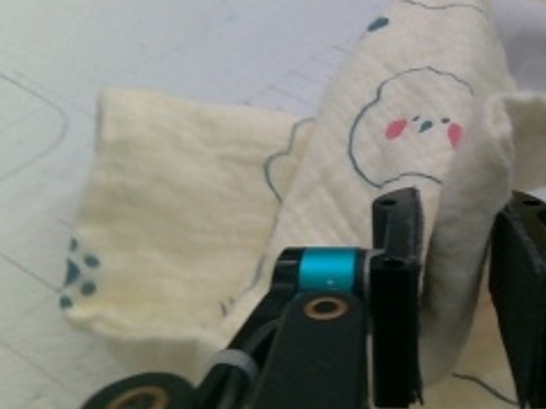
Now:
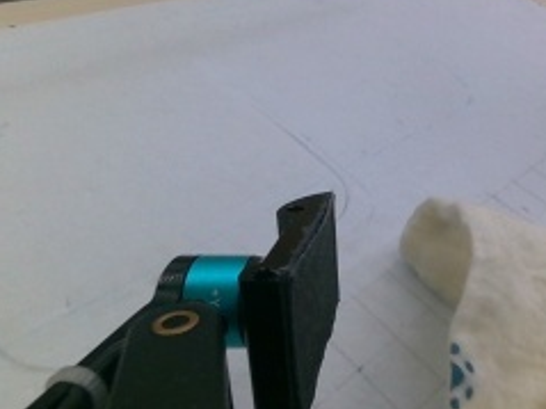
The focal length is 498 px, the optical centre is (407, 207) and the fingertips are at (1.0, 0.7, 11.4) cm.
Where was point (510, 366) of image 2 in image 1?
[192, 253]
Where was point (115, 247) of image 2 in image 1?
out of view
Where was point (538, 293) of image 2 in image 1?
[226, 172]
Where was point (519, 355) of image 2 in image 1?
[206, 239]
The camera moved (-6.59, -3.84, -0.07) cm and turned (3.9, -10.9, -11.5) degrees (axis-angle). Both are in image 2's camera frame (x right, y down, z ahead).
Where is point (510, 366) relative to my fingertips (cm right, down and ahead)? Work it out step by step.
Same point in image 1: (192, 253)
Lens distortion: small
With the camera's turn undone = (192, 253) rotated by (-3.9, 10.9, 11.5) degrees = (288, 251)
Parallax in x = 288 - 510 = -222 px
Pixels from centre = 288 - 407 = -119 px
Depth = (focal length · move right - pixels from centre · move ahead) / parallax = (498 · (-6.59) - (-119) · (-0.07)) / (-222) = (-3281.82 - 8.33) / (-222) = -3290.15 / (-222) = 14.8 cm
Right of the camera = (x - centre x) · depth / focal length = (510 - 407) · 14.8 / 498 = 3.1 cm
Down from the camera = (y - centre y) · depth / focal length = (366 - 207) · 14.8 / 498 = 4.7 cm
From the fingertips = (right, down, depth) - fingertips = (3.1, 4.7, 14.8) - (1.0, 0.7, 11.4) = (2.1, 4.0, 3.4) cm
If I closed now, would that point be between the fingertips? no
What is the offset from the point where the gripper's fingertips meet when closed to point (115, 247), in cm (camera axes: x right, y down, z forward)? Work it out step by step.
Same point in image 1: out of view, so can't triangulate
Depth by eye ≈ 19.1 cm
Right of the camera = (x - centre x) · depth / focal length = (115 - 407) · 19.1 / 498 = -11.2 cm
Down from the camera = (y - centre y) · depth / focal length = (247 - 207) · 19.1 / 498 = 1.5 cm
From the fingertips = (right, down, depth) - fingertips = (-11.2, 1.5, 19.1) - (1.0, 0.7, 11.4) = (-12.2, 0.8, 7.7) cm
If I closed now, would that point be between the fingertips? no
